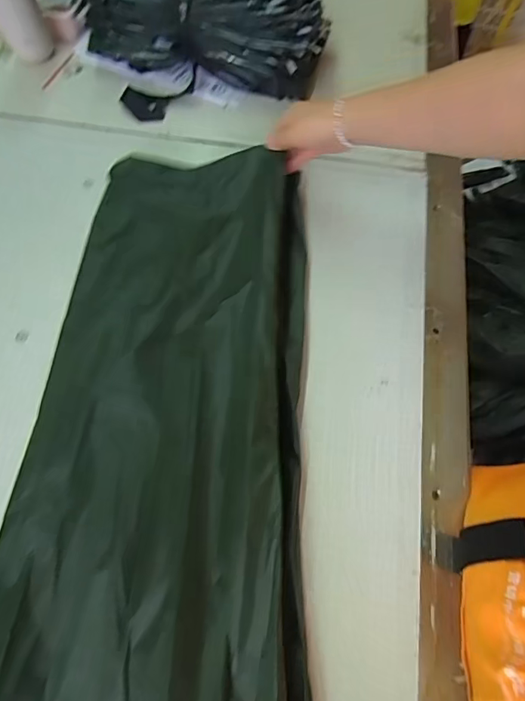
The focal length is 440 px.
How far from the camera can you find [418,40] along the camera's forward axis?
0.745 metres

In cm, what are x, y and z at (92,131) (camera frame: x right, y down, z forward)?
(-25.3, -32.6, 63.1)

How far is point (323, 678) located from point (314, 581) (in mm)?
74

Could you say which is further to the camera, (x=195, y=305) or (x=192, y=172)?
(x=192, y=172)

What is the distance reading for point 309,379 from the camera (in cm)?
48.6

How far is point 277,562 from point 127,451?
6.42 inches

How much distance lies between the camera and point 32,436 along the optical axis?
0.415m

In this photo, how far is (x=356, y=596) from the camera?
413 millimetres

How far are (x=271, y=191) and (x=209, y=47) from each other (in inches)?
11.12

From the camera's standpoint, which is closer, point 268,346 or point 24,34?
point 268,346

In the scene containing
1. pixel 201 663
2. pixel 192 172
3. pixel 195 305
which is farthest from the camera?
pixel 192 172

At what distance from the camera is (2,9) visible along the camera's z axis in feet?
2.024

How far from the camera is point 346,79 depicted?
773mm

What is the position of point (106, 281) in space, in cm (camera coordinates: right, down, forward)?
(-18.3, -8.1, 50.2)

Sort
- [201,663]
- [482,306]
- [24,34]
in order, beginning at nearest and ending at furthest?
[201,663], [24,34], [482,306]

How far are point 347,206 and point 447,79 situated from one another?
230mm

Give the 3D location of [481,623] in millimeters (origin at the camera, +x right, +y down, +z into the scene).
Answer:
(169, 211, 352)

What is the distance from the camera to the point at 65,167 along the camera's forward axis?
607mm

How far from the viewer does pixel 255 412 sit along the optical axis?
1.308 ft

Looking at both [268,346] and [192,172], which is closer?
[268,346]

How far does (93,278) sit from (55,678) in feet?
1.277

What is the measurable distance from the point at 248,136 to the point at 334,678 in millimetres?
653

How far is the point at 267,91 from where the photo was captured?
2.143 ft
